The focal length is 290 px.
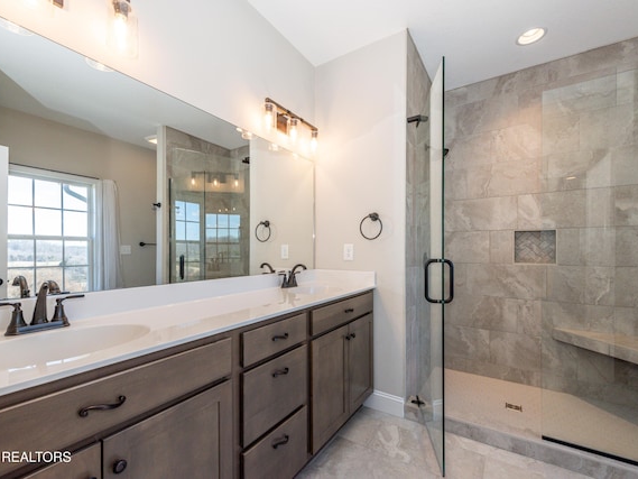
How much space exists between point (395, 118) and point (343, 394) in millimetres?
1868

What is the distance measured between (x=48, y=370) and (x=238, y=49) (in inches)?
73.1

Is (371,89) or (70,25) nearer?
(70,25)

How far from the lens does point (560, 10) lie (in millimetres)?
1808

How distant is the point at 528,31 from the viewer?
1.99m

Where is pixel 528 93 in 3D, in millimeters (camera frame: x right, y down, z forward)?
(1775, -1231, 2398)

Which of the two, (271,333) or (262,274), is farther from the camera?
(262,274)

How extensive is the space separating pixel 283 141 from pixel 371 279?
1216 millimetres

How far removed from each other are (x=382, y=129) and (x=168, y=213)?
5.02 feet

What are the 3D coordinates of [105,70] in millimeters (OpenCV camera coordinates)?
(-876, -699, 1234)

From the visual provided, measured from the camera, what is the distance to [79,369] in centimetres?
69

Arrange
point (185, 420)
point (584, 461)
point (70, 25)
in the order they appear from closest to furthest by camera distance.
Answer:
point (185, 420), point (70, 25), point (584, 461)

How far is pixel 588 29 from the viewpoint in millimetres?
1947

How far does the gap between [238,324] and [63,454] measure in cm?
52

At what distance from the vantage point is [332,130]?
7.75 ft

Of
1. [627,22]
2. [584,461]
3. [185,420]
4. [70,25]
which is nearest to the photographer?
[185,420]

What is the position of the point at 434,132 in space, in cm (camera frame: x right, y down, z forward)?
(67, -61, 165)

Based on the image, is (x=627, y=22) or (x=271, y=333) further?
(x=627, y=22)

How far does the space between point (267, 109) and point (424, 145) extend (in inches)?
44.3

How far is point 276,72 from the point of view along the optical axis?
2.10 meters

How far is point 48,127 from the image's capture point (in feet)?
3.70

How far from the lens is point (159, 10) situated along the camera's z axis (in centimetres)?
140

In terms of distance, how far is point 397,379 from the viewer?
2031 mm
